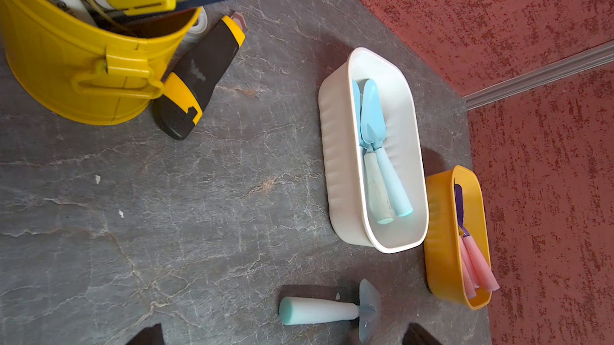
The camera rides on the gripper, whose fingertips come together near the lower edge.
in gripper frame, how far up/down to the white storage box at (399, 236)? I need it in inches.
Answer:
Shift 5.1 inches down.
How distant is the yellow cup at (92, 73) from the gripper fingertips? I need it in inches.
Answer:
Around 5.6 inches, I'd say.
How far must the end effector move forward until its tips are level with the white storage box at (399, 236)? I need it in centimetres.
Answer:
23.8 centimetres more.
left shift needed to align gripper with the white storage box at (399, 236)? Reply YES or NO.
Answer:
NO.
